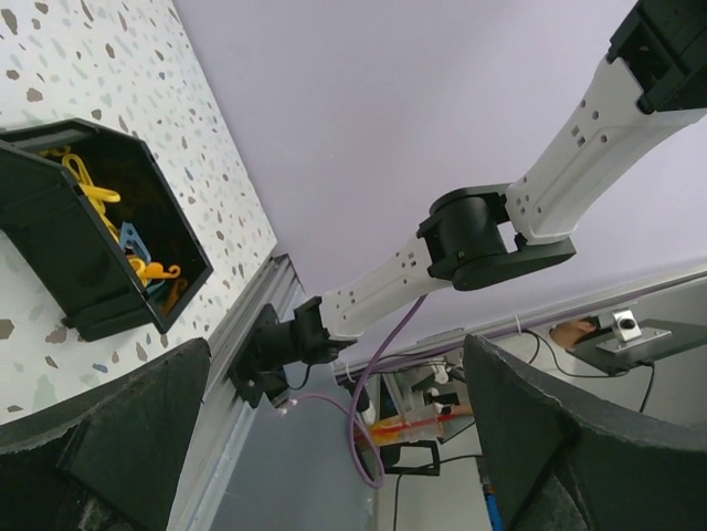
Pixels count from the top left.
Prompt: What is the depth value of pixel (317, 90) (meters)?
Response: 0.796 m.

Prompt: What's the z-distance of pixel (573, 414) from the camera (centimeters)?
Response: 7.9 cm.

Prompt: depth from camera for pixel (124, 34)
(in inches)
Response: 22.2 in.

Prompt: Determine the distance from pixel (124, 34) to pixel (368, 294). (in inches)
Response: 18.6 in.

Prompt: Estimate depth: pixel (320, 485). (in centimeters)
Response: 72.9 cm.

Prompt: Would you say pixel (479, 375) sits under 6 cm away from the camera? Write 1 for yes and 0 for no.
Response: 0

